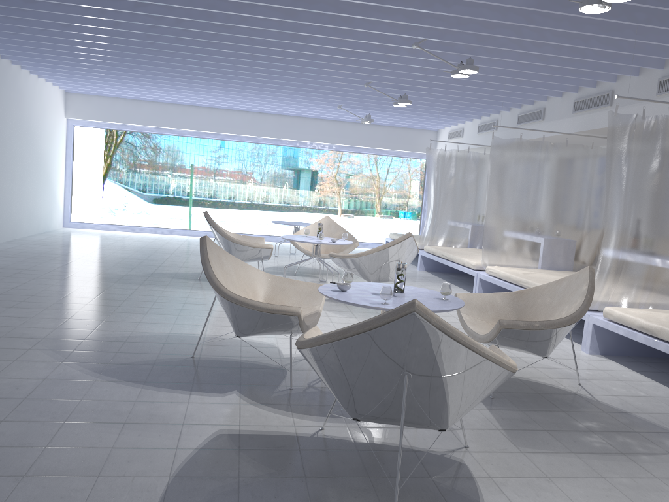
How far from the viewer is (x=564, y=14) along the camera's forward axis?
4.06 meters

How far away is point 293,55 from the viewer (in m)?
6.17

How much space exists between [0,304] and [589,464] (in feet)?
13.8

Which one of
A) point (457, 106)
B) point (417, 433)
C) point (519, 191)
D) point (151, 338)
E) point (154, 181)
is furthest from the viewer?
point (154, 181)

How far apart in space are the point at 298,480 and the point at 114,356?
5.78ft

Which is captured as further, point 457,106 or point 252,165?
point 252,165

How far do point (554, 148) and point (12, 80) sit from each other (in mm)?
7238

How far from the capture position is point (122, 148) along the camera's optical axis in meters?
12.4

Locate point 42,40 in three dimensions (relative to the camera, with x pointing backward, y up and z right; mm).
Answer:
(-6416, 2326, -3231)

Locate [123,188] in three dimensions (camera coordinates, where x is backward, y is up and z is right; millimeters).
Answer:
(-12442, 1340, -4539)

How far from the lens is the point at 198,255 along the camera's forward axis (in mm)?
8457

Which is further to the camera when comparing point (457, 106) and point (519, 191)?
point (457, 106)

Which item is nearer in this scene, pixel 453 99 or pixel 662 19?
pixel 662 19

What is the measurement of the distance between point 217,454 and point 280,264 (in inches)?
233

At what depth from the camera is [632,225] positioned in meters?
4.49

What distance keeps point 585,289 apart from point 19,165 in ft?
26.5

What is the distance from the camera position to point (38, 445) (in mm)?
2278

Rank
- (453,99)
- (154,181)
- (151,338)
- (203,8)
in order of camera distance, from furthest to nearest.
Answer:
(154,181)
(453,99)
(203,8)
(151,338)

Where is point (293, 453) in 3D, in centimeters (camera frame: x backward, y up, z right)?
(-240, -84, -17)

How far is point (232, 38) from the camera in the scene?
5722 millimetres

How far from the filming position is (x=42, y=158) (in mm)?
9432

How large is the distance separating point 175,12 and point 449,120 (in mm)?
6153

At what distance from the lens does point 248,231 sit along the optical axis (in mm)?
12960
